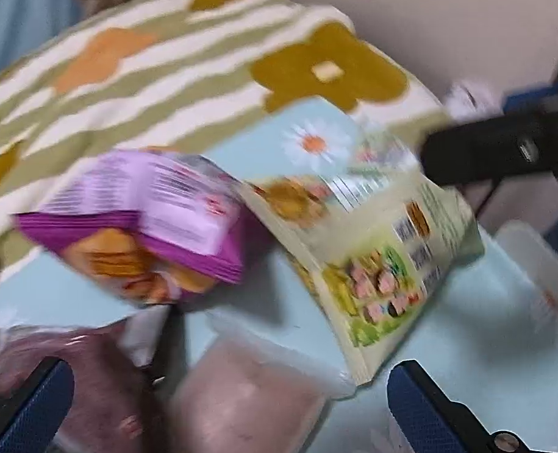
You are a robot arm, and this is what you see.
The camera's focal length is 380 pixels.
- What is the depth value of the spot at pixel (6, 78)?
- Somewhere near 29 inches.
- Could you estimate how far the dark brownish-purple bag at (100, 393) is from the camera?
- Somewhere near 5 inches.
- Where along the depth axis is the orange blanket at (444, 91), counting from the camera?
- I don't see the orange blanket anywhere in the frame.
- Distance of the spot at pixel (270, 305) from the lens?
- It's roughly 9 inches from the lens.
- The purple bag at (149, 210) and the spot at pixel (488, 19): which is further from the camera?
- The spot at pixel (488, 19) is deeper.
